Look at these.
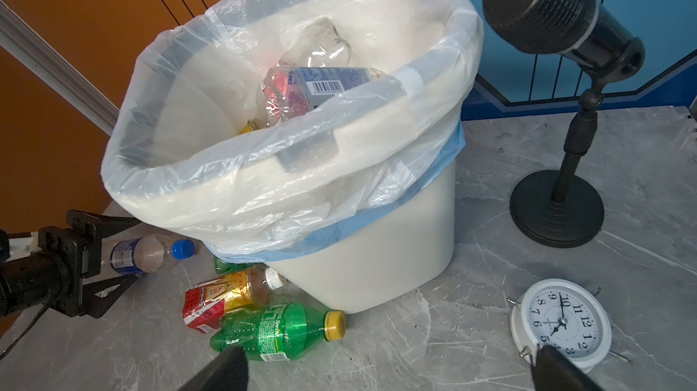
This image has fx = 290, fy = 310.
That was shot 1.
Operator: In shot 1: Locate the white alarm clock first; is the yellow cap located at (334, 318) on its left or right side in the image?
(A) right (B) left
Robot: (B) left
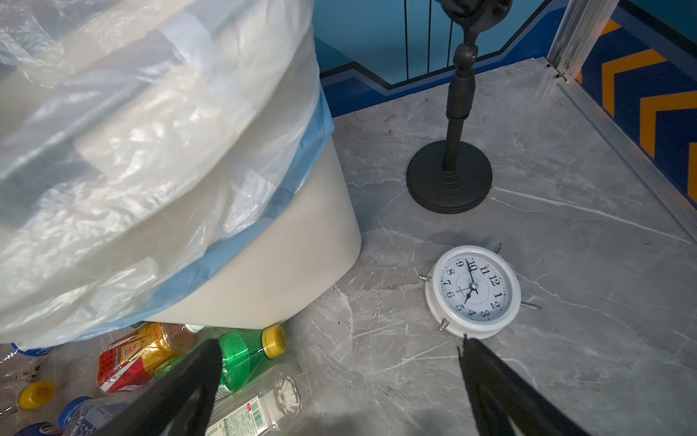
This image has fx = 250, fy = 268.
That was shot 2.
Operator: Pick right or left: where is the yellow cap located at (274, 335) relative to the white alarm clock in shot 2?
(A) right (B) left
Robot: (B) left
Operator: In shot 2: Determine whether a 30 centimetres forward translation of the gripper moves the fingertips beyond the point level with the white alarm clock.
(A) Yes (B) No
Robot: (A) Yes
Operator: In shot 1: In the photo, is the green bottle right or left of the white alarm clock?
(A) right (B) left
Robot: (B) left
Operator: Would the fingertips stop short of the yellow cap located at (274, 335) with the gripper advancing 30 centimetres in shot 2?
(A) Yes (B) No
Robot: (B) No
